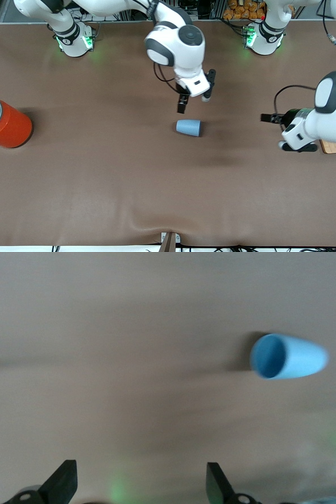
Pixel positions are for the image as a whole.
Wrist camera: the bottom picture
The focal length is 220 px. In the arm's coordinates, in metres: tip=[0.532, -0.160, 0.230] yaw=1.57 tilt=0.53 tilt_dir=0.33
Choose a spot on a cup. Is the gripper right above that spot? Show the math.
Cup: pixel (288, 357)
Spot straight below the gripper: (121, 348)
Offset right in the picture: about 0.254 m
Offset up in the picture: about -0.005 m
Picture right, in the arm's axes = (cos(yaw), sin(yaw)) = (cos(1.57), sin(1.57)) = (0.001, 1.000)
Picture up, in the arm's axes = (-sin(yaw), cos(yaw)) = (-1.000, 0.001)
Move = offset right * picture right + offset up * picture up = 0.254 * (0.001, 1.000) + (-0.005) * (-1.000, 0.001) = (0.005, 0.254) m
New position = tip + move = (0.532, -0.160) + (0.005, 0.254) = (0.537, 0.094) m
Distance to move = sqrt(0.005^2 + 0.254^2) = 0.254 m
Lined up (within 0.02 m)? 0.254 >= 0.02, so no
